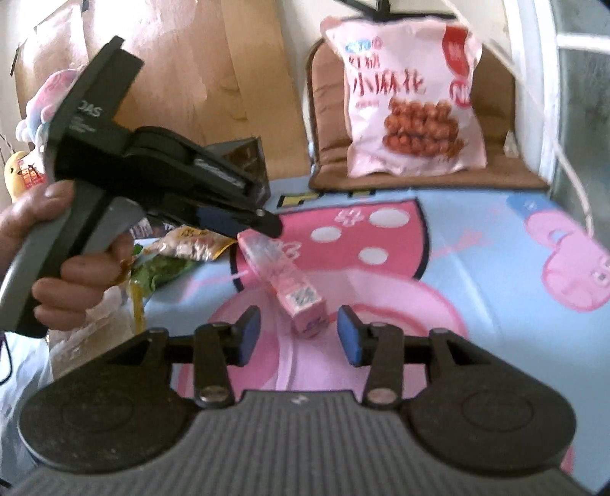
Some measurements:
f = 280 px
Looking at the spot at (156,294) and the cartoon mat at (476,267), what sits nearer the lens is the cartoon mat at (476,267).
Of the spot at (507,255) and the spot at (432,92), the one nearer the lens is the spot at (507,255).
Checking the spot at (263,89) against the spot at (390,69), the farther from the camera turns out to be the spot at (263,89).
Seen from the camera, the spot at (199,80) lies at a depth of thirty-eight centimetres.
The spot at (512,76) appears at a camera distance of thirty-four centimetres.
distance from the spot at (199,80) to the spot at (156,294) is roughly thirty-four centimetres
